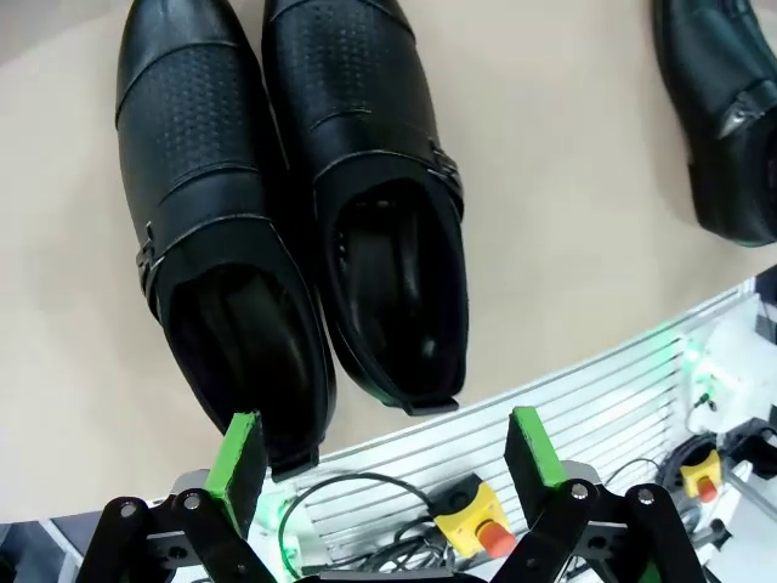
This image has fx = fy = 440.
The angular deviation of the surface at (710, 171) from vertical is 14 deg.
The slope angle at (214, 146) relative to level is 34 deg.
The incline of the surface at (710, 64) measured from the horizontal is 51 deg.
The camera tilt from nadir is 22 deg.
